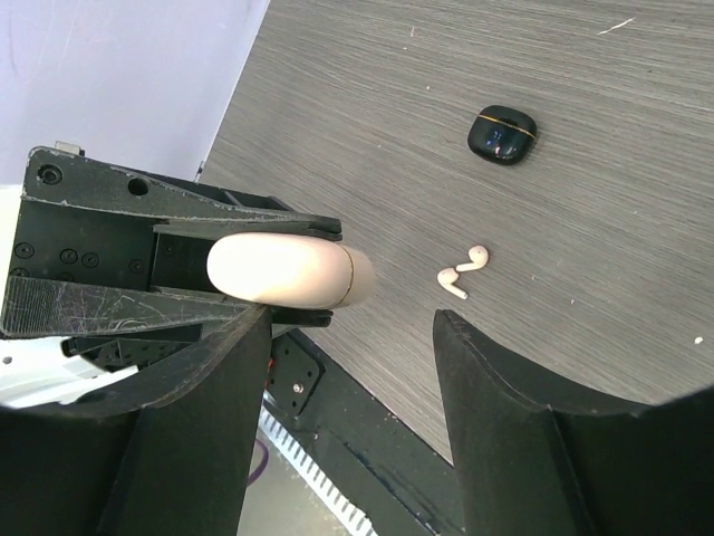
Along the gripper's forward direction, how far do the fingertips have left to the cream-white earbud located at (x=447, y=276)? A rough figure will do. Around 16 centimeters forward.
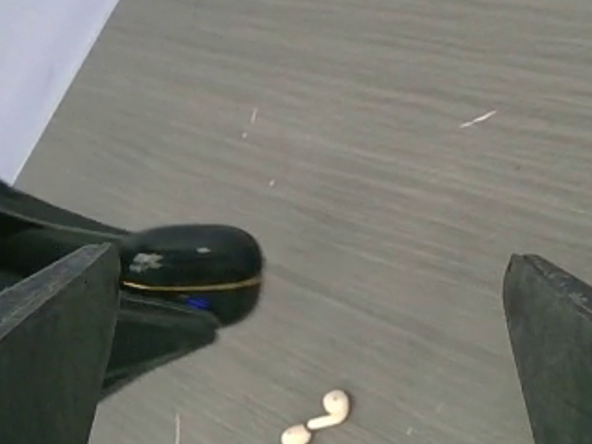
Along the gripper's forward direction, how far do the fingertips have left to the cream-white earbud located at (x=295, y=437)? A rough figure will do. Around 8 centimeters forward.
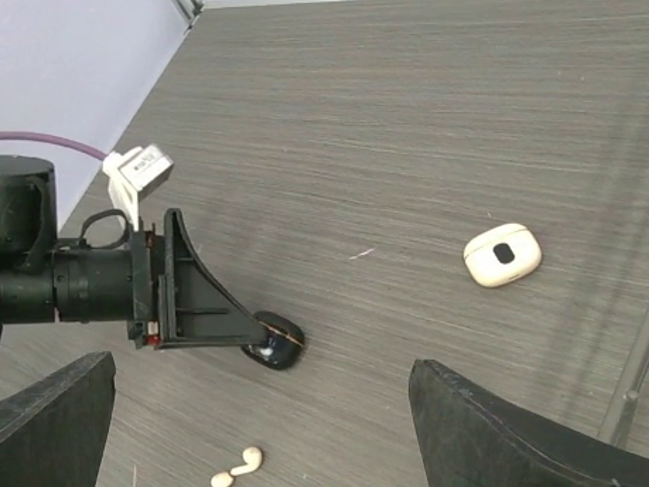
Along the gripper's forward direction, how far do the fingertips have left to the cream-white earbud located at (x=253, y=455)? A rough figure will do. Around 12 centimeters forward.
